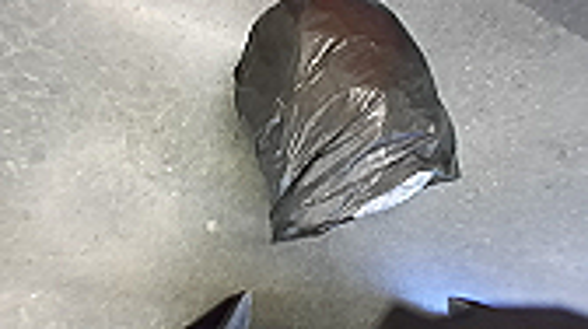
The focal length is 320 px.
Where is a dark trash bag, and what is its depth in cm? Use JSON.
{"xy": [351, 106], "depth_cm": 33.9}
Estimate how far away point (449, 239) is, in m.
0.683
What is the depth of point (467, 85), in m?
0.668
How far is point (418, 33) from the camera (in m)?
0.618
